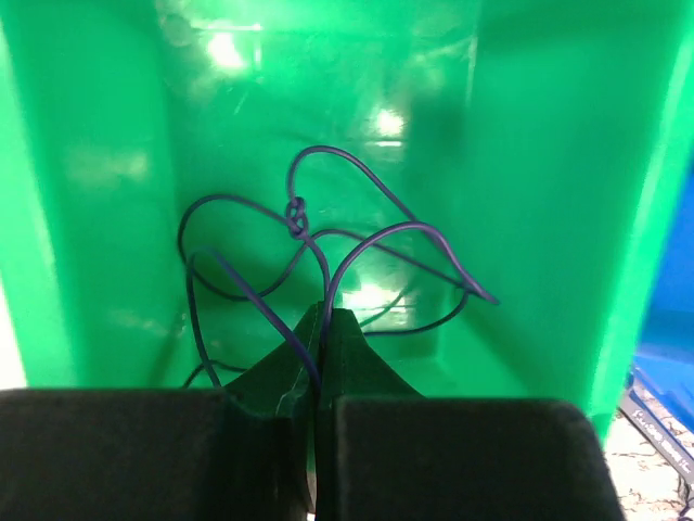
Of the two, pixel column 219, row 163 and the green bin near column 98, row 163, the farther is pixel column 219, row 163.
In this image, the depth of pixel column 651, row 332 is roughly 12 cm.
